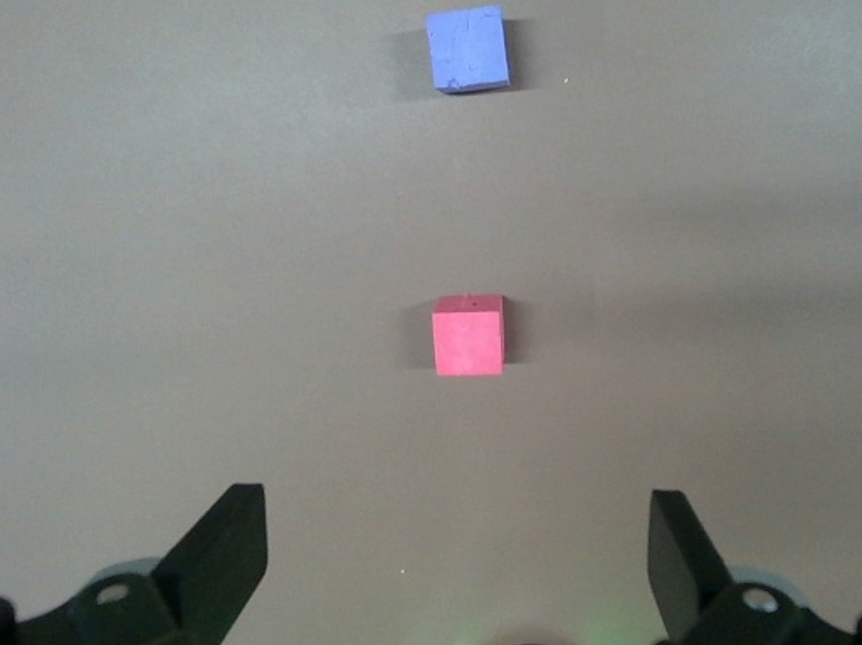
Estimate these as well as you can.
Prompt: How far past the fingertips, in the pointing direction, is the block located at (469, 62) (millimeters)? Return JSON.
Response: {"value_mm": 383}

